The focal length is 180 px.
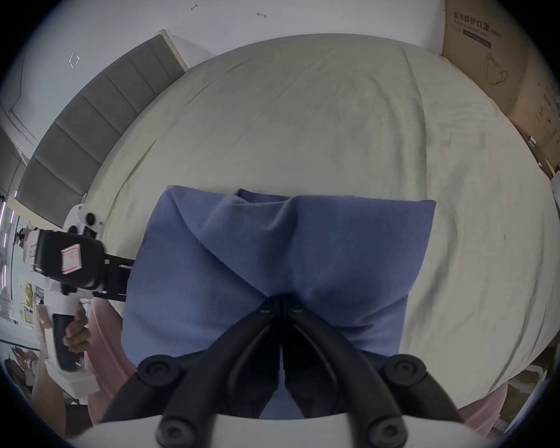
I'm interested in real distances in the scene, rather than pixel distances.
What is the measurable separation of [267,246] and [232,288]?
0.044 m

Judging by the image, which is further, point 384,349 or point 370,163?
point 370,163

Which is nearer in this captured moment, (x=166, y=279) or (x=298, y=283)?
(x=298, y=283)

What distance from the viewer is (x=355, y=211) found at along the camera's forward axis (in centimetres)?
11.5

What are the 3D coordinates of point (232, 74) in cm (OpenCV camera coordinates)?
(-12.7, -39.9, 34.8)

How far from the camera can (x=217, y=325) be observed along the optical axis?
0.119 metres

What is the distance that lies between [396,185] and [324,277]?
0.104 m

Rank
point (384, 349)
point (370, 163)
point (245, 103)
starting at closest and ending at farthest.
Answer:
point (384, 349)
point (370, 163)
point (245, 103)

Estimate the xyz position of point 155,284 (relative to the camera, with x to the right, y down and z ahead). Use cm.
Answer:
(-11.9, 5.7, 13.4)

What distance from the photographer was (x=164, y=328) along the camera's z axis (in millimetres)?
123

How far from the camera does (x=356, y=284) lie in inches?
4.14

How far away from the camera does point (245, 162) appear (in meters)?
0.184

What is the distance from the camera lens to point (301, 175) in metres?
0.158

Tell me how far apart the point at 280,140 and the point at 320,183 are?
77 mm

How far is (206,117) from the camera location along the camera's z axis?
26.0 centimetres

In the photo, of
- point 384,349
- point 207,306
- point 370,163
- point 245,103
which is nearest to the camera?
point 384,349

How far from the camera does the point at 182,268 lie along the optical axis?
135mm

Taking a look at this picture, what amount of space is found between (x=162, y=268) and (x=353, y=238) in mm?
165

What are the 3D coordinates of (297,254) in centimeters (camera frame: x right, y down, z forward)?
(1.2, 2.1, 11.8)

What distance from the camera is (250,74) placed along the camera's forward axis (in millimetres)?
313

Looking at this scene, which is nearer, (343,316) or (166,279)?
(343,316)

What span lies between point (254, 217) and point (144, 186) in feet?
0.772

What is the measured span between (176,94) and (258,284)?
68.9cm
